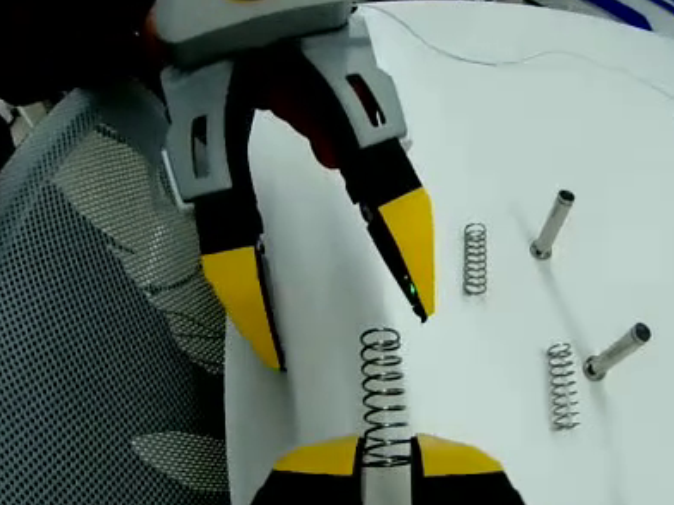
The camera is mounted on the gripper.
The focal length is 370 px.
Does pixel (398,433) appear closer to the camera than pixel (196,90) in this picture? True or false?
False
nearer the camera? pixel (396,102) or pixel (294,280)
Pixel (396,102)
What's the camera's distance to pixel (153,133)? Roughly is fine.
25 cm
From the camera's point of view, is pixel (184,59) or pixel (343,277) farther away?
Pixel (343,277)
